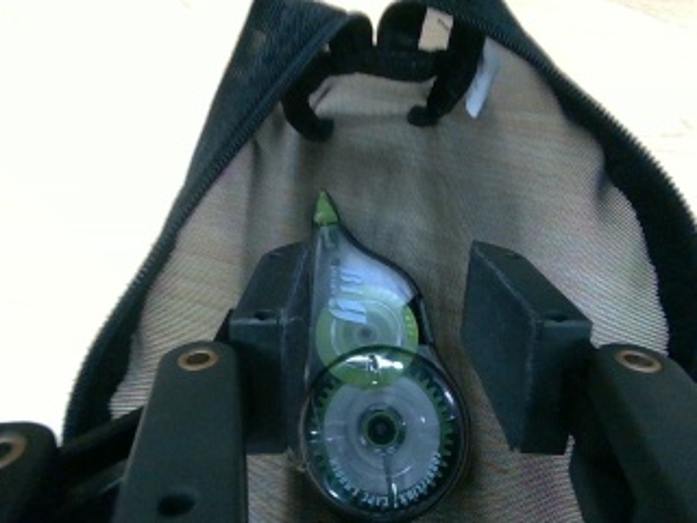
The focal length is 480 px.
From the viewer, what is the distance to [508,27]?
112mm

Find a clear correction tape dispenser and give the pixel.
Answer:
(371, 371)

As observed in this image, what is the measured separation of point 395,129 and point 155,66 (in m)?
0.103

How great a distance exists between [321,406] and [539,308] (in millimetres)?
48

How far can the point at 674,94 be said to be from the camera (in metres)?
0.180

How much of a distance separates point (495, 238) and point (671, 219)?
0.080m

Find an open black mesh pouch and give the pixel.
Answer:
(521, 177)

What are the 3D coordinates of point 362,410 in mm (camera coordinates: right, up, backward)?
(3, -31, -99)

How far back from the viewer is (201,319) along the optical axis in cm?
15.9

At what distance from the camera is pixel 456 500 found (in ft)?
0.457

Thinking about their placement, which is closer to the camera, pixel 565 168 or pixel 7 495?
pixel 7 495

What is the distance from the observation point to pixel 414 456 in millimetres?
98

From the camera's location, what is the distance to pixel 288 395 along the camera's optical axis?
0.264 feet

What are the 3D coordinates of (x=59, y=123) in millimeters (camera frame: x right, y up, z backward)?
(-116, 55, -187)

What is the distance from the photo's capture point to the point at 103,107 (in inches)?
7.41

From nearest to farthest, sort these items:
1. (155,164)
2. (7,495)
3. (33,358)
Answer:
1. (7,495)
2. (33,358)
3. (155,164)

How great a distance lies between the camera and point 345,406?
0.099 m

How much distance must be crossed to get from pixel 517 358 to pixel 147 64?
0.617 ft

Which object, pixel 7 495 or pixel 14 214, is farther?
pixel 14 214
